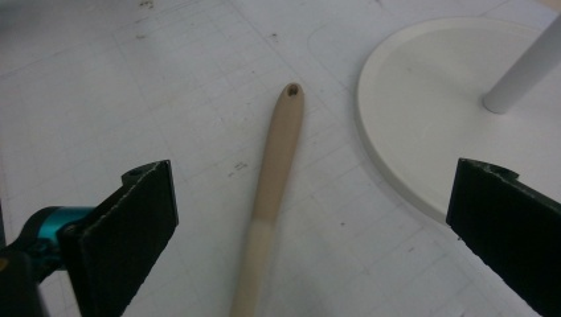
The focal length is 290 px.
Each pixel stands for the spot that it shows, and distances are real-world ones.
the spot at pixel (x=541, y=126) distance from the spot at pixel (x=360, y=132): 5 in
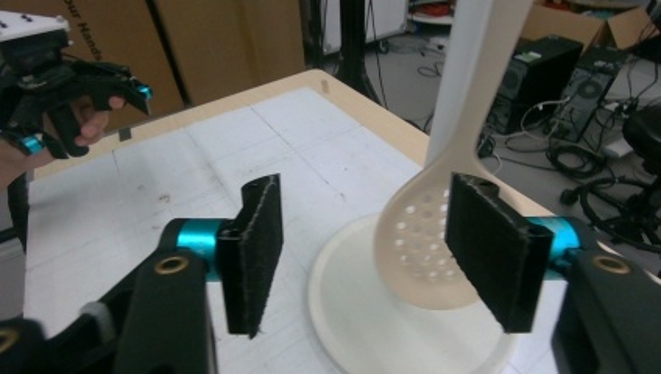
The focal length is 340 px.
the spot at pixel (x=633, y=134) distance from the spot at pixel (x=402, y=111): 41 in
